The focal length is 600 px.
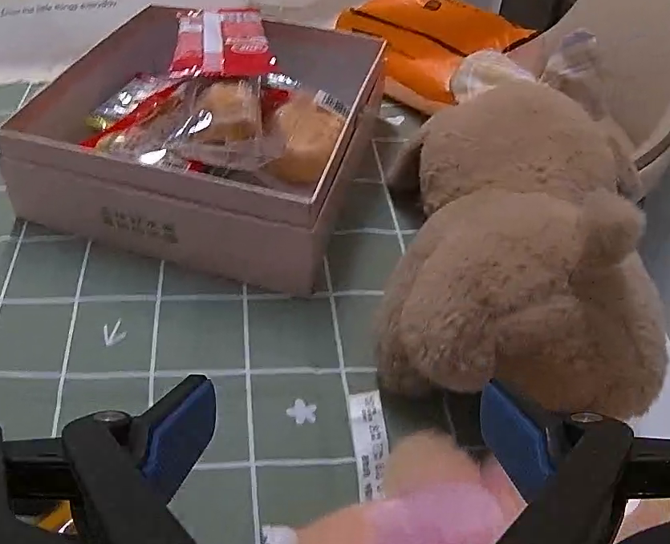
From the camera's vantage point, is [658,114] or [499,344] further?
[658,114]

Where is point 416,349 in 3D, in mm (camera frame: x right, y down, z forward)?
(30, 29, 217)

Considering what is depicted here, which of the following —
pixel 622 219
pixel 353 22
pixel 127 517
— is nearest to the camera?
pixel 127 517

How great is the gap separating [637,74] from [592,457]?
47.04 inches

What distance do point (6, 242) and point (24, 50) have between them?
0.774 feet

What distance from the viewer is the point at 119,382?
0.904ft

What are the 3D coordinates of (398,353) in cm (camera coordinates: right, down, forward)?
(2.8, 3.6, 25.9)

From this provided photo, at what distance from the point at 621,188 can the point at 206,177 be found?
8.82 inches

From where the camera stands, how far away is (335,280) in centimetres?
33.5

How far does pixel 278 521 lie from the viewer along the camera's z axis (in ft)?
0.777

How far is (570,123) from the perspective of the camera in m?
0.293

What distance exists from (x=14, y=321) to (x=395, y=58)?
0.333m

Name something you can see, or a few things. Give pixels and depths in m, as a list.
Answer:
- orange bag (444, 34): 0.423 m

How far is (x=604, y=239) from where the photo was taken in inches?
6.72

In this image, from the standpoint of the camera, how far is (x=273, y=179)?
0.368 meters

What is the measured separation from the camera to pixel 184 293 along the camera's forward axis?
0.318m

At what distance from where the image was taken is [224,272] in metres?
0.324

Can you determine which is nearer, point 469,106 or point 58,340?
point 58,340
